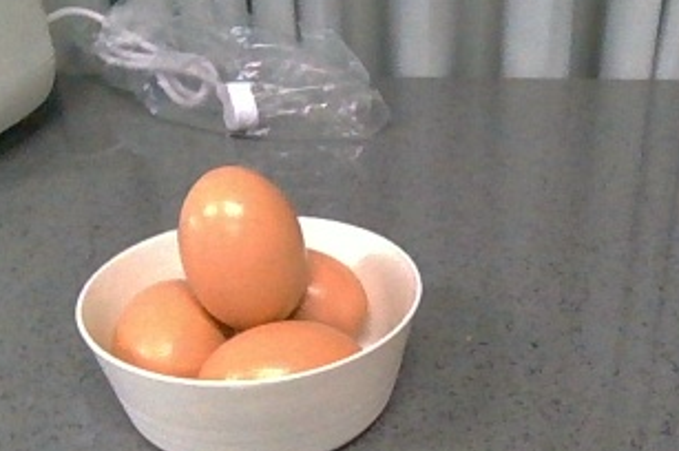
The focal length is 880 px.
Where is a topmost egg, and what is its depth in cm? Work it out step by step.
Pixel: (239, 235)
Opposite edges: (222, 169), (260, 321)
Size in the image = sqrt((260 - 222)**2 + (321 - 169)**2) = 157 px
True size ~ 5.3 cm
Depth = focal length * true size / size in the image = 880 * 5.3 / 157 = 29.7 cm
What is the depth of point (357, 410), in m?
0.293
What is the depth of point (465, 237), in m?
0.460
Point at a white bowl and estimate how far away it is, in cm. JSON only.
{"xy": [270, 423], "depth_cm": 27.6}
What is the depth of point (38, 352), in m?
0.361
